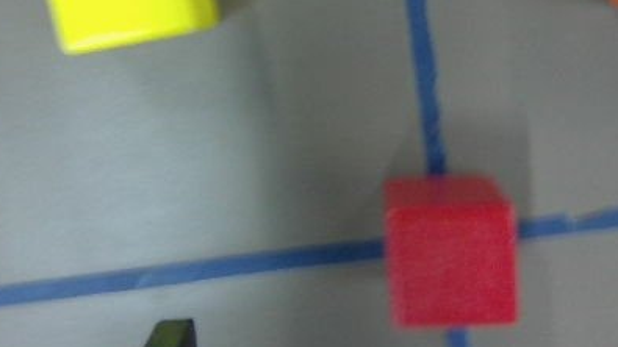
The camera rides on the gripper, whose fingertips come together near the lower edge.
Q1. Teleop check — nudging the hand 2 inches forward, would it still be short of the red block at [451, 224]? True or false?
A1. True

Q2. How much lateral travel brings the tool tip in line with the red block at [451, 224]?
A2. Right by 25 millimeters

